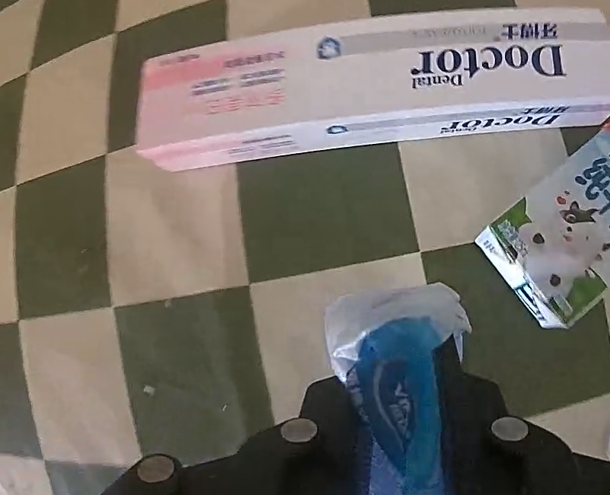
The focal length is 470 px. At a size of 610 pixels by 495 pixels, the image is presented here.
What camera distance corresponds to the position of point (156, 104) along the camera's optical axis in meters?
0.28

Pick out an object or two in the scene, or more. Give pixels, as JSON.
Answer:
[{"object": "small milk carton", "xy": [586, 227]}]

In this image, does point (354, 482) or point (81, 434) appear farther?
point (81, 434)

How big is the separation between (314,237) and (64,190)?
0.21 m

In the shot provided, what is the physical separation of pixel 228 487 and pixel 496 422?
0.05 meters

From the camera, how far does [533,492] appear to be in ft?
0.20

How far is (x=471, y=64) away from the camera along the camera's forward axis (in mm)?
243

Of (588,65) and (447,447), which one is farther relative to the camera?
(588,65)

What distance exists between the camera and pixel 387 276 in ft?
0.94

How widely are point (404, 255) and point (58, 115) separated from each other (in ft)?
1.01

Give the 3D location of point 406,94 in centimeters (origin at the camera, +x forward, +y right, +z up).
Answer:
(24.9, 5.6, 8.7)

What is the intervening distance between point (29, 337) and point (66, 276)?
2.80 inches

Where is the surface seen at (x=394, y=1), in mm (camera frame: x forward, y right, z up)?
(298, 58, 178)

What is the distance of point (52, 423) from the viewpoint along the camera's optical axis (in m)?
0.33

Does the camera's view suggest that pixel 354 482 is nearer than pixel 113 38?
Yes

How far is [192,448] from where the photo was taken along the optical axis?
0.30m

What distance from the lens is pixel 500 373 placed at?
0.869ft

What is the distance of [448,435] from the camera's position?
84 millimetres
